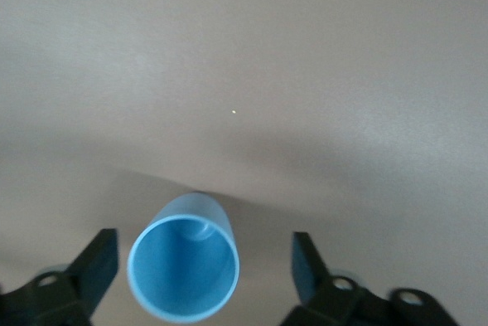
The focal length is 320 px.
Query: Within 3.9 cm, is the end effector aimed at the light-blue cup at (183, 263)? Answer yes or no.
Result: No.
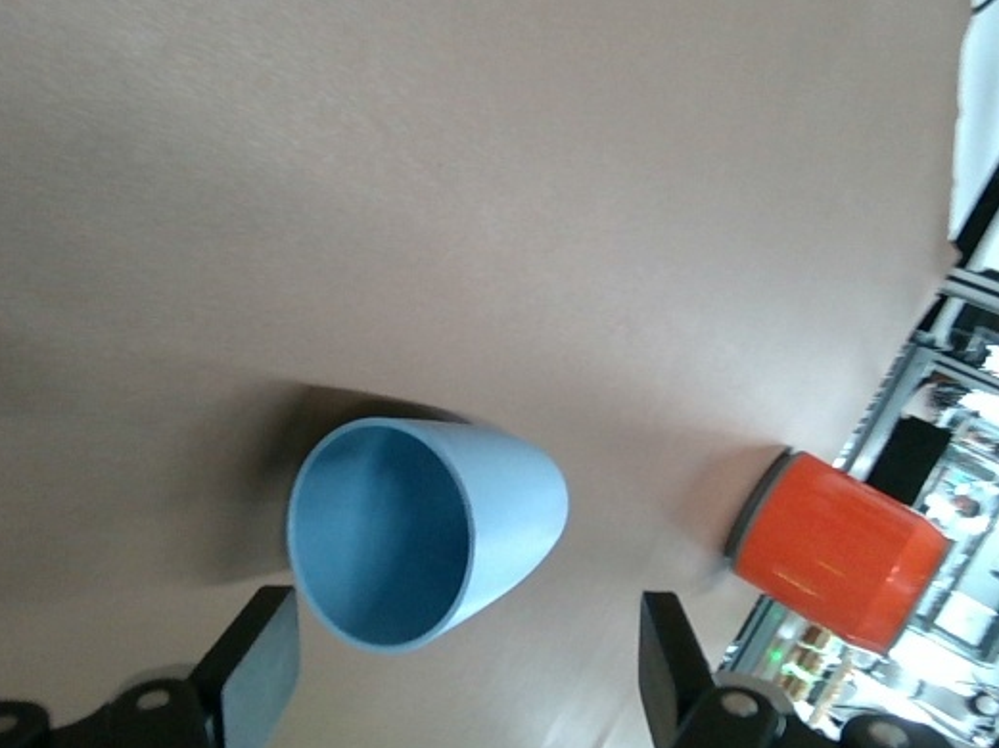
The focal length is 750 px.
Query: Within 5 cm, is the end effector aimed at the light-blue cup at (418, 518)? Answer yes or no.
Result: Yes.
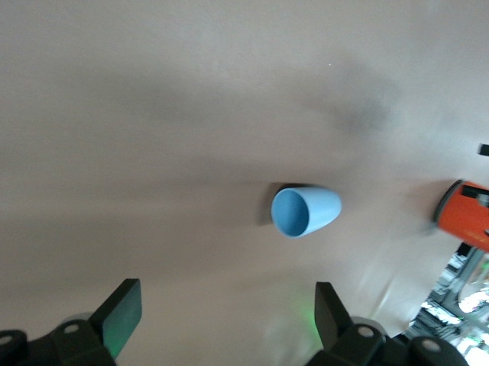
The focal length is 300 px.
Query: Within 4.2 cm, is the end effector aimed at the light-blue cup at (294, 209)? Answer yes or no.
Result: No.
